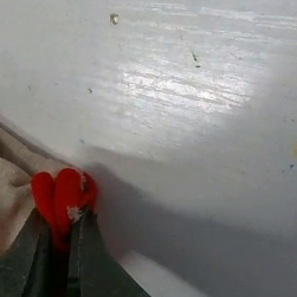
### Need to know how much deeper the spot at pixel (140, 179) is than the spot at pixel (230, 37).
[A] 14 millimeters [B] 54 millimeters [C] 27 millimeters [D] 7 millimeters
[C] 27 millimeters

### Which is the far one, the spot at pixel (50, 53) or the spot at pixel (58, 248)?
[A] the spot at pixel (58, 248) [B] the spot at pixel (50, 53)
[B] the spot at pixel (50, 53)

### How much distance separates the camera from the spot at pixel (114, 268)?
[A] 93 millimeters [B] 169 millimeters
[A] 93 millimeters

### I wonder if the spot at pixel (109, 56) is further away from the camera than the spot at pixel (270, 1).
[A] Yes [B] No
[A] Yes

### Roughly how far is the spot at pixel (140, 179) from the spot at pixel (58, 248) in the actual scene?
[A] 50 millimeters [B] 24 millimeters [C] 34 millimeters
[C] 34 millimeters

